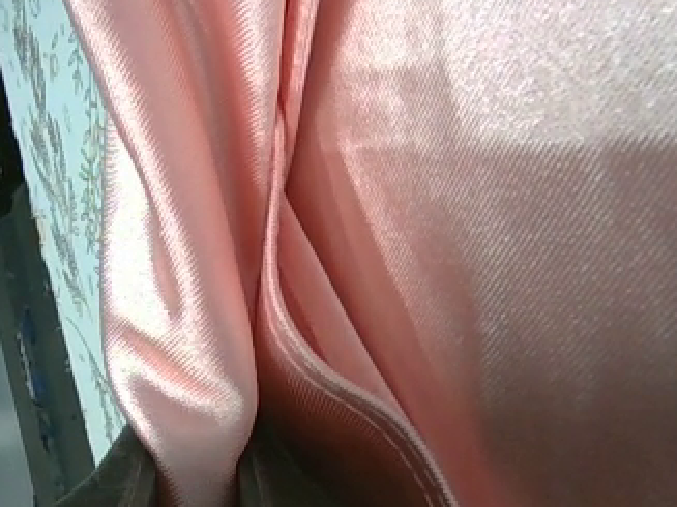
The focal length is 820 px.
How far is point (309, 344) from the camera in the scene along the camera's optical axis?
117 mm

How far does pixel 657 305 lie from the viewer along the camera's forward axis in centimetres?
7.9

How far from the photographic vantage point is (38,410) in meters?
0.321

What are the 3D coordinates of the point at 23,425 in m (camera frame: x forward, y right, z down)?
(0.355, -0.145, 0.079)

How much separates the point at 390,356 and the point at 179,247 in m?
0.033

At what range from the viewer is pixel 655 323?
7.9cm

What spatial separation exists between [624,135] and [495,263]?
21 mm

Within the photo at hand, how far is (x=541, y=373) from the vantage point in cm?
9.1

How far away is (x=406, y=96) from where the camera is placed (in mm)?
103

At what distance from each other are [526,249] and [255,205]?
0.042 m

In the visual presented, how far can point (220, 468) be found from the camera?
0.110 meters

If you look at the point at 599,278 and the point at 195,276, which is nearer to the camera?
the point at 599,278

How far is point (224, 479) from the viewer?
0.111 m

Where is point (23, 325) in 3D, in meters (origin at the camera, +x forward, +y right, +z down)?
(0.321, -0.130, 0.030)

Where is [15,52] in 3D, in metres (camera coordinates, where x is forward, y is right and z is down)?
(0.263, -0.107, -0.067)

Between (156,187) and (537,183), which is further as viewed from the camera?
(156,187)

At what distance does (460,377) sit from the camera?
0.102 metres

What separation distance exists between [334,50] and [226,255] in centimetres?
3.1

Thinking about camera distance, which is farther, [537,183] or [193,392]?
[193,392]
